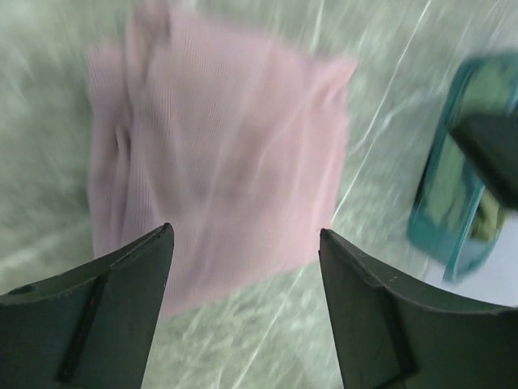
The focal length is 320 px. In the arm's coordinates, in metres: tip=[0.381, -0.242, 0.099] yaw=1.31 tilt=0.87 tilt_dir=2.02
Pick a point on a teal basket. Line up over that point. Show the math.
Teal basket: pixel (445, 238)
Spot straight below the gripper: (174, 195)
Gap right in the image ≈ 0.400 m
Gap up in the image ≈ -0.151 m
Image right, in the arm's axes = (cos(yaw), sin(yaw)) = (cos(1.31), sin(1.31)) = (0.258, 0.966)
Image up, in the arm's axes = (-sin(yaw), cos(yaw)) = (-0.966, 0.258)
Move = gap right · image right + gap up · image up = 0.400 · (0.258, 0.966) + (-0.151) · (-0.966, 0.258) = (0.249, 0.347) m
Goal = tip + move = (0.381, -0.242) + (0.249, 0.347) = (0.630, 0.105) m
Distance to move = √(0.249² + 0.347²) = 0.427 m
Lined up to begin with (within 0.02 m)? 0.427 ≥ 0.02, so no
